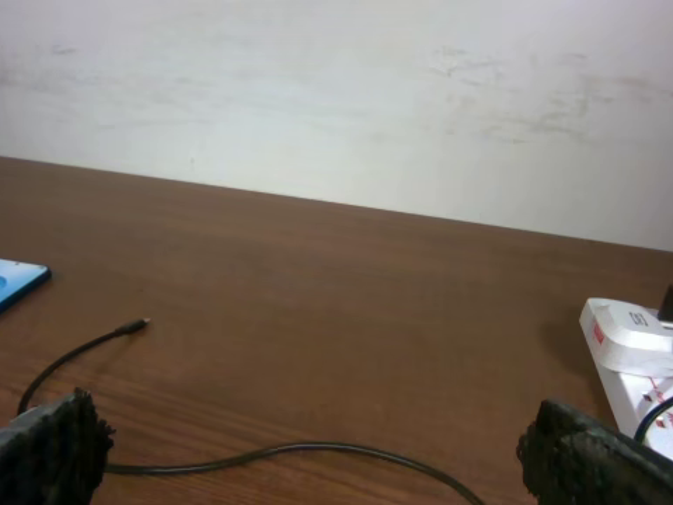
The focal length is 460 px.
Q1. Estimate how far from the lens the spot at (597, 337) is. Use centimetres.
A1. around 35.1 centimetres

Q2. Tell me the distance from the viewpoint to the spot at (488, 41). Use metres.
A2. around 0.511 metres

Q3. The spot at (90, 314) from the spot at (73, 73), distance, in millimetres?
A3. around 424 millimetres

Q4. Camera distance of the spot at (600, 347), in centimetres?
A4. around 34.9 centimetres

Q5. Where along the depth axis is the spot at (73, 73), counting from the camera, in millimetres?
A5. around 628 millimetres

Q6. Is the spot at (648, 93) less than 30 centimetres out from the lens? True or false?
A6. false

